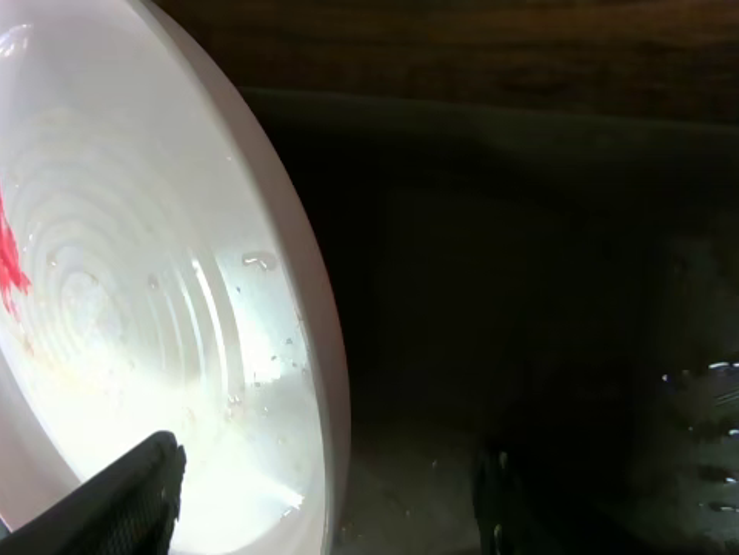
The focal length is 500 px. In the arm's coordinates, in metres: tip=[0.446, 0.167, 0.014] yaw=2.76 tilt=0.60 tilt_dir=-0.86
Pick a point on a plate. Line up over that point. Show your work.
Plate: at (102, 262)
Going straight down, the gripper lands at: (369, 420)
Gap right in the picture ≈ -0.073 m
Gap up in the picture ≈ 0.032 m
Picture right, in the arm's axes = (cos(yaw), sin(yaw)) = (cos(2.76), sin(2.76)) = (-0.928, 0.372)
Picture up, in the arm's axes = (-sin(yaw), cos(yaw)) = (-0.372, -0.928)
Move = gap right · picture right + gap up · picture up = -0.073 · (-0.928, 0.372) + 0.032 · (-0.372, -0.928) = (0.056, -0.057) m
Goal = tip + move = (0.446, 0.167) + (0.056, -0.057) = (0.502, 0.110) m
Distance to move = √(0.056² + (-0.057)²) = 0.080 m
Lined up already (within 0.02 m)? 0.080 ≥ 0.02, so no
